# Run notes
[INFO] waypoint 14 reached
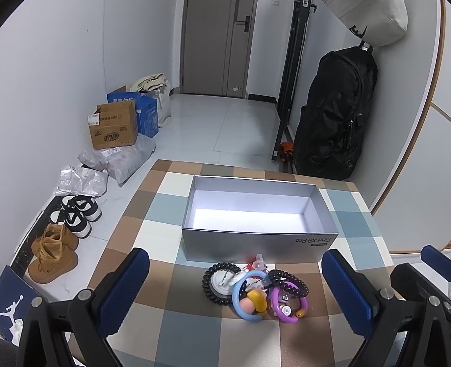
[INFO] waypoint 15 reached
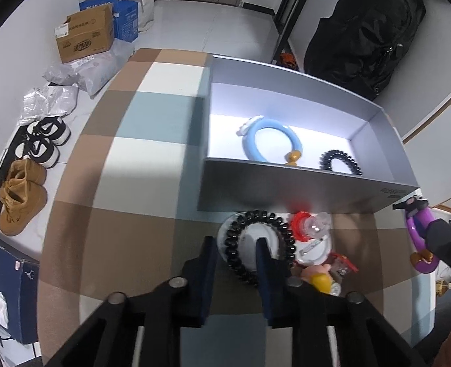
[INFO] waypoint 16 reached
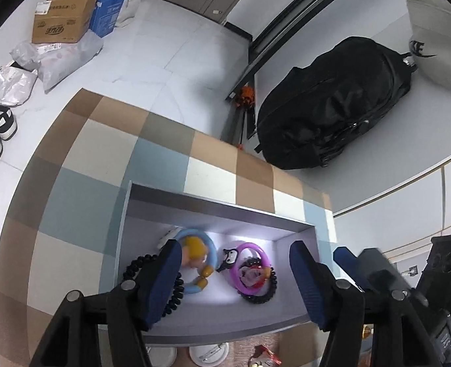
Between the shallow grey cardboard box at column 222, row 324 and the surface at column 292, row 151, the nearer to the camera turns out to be the shallow grey cardboard box at column 222, row 324.
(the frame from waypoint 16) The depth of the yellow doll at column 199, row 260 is 162mm.
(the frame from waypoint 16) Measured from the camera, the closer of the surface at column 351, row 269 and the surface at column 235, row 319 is the surface at column 351, row 269.
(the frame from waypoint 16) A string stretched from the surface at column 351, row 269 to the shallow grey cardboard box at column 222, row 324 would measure 130mm.
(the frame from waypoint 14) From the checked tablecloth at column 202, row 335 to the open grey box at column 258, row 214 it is 199mm.
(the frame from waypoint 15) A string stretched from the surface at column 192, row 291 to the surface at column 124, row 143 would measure 133mm.
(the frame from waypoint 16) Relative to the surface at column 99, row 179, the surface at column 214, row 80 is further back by 963mm.
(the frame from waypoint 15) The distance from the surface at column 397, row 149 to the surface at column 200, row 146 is 188mm.
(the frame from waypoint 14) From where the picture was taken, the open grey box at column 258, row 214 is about 314mm away.
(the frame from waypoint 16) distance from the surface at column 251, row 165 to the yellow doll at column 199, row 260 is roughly 161mm
